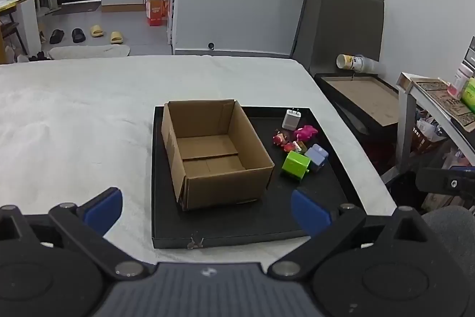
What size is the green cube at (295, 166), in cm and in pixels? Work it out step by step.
Actual size ≈ 4.4 cm
Opposite edges: (291, 175), (301, 154)
Size in pixels = √((301 - 291)² + (175 - 154)²) = 23 px
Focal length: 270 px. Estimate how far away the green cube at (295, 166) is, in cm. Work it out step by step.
Depth = focal length · actual size / size in pixels = 270 · 4.4 / 23 = 51.7 cm
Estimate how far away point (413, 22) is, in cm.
81.6
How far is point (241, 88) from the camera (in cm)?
77.3
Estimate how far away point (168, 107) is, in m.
0.511
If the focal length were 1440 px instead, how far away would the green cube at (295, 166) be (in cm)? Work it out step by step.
Depth = focal length · actual size / size in pixels = 1440 · 4.4 / 23 = 275.5 cm
